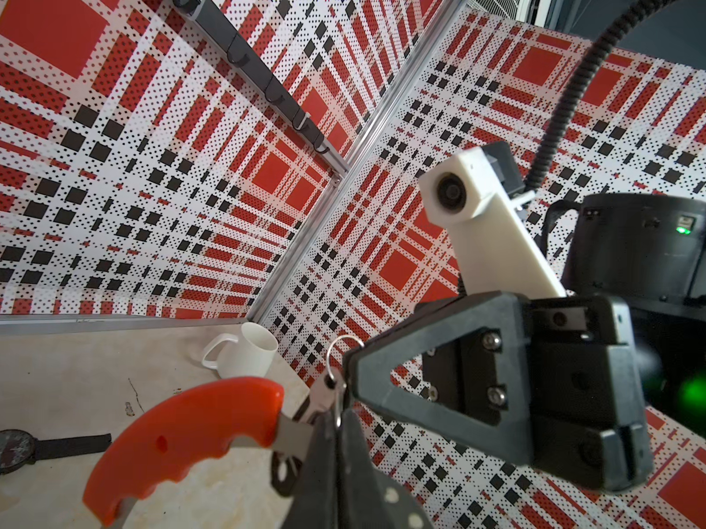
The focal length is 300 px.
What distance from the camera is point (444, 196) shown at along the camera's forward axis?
169mm

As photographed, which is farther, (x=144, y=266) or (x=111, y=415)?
(x=144, y=266)

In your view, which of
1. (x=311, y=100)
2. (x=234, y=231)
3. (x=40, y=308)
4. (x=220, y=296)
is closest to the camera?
(x=40, y=308)

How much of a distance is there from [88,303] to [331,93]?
1.895 feet

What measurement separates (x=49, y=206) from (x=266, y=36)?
37.8cm

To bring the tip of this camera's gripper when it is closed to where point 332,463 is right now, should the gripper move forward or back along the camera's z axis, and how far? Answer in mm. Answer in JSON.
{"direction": "back", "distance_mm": 22}

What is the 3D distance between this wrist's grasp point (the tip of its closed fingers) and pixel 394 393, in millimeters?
30

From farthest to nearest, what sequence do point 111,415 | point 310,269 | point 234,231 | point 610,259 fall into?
point 310,269 → point 234,231 → point 111,415 → point 610,259

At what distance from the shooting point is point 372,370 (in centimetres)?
11.5

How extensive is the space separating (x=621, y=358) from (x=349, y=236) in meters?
0.68

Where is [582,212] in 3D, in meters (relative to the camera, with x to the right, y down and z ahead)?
(0.145, -0.031, 0.197)

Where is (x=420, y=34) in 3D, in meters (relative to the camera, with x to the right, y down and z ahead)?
(0.160, -0.520, 0.725)

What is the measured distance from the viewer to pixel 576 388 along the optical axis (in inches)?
4.88

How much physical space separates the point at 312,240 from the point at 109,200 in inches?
18.24

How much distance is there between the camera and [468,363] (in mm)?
141

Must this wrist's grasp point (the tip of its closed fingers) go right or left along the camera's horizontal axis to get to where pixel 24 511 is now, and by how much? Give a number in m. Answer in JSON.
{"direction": "left", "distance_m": 0.280}

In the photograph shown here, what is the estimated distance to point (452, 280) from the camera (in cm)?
67.4

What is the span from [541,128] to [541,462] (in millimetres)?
702

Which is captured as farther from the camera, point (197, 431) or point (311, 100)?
point (311, 100)

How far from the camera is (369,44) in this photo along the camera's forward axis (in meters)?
0.61

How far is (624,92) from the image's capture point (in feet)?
1.99

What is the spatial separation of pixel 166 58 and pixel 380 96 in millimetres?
506

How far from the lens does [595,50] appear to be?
15.4cm

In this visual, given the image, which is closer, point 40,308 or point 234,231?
point 40,308

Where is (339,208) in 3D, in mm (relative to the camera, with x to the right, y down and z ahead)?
(-39, -140, 799)

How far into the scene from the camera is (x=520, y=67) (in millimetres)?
679

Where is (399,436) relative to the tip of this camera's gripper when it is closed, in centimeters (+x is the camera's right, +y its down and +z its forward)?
(10.8, 30.8, 58.0)
